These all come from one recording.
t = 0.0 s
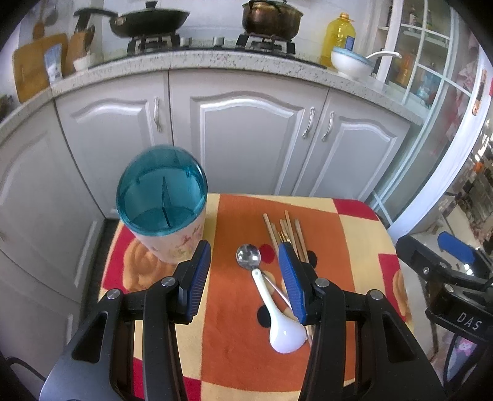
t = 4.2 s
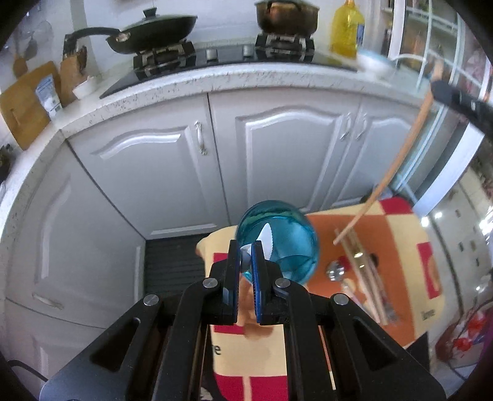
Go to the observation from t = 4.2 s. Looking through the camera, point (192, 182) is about 61.5 centimetres away.
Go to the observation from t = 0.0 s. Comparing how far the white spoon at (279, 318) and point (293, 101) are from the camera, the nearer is the white spoon at (279, 318).
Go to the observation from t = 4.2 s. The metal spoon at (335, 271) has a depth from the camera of 32.1 centimetres.
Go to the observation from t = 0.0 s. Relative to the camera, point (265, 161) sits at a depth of 63.4 centimetres.
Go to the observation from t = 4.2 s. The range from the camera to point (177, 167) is 55.1 centimetres.
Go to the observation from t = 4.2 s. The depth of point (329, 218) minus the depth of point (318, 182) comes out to -32.1 centimetres.
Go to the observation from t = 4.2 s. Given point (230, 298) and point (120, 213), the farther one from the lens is point (120, 213).
